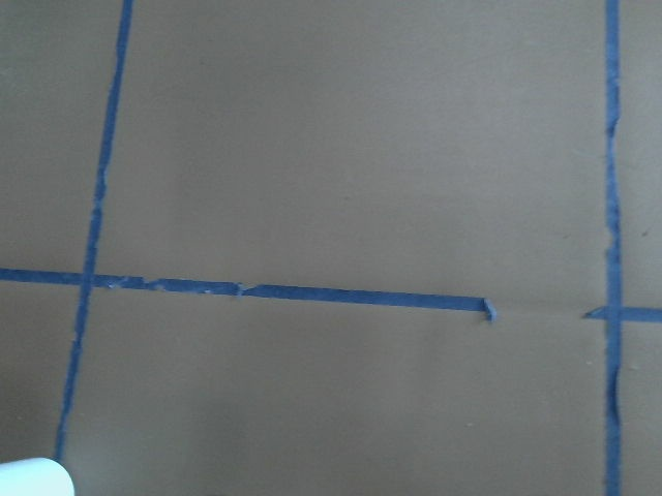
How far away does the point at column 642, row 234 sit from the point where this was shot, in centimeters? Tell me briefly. Maybe 34.4 centimeters.
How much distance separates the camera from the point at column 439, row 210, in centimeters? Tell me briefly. Close to 36.1 centimeters.
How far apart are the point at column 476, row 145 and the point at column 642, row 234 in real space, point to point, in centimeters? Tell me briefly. Just about 13.5 centimeters.
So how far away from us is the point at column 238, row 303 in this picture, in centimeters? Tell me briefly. The depth is 36.6 centimeters.
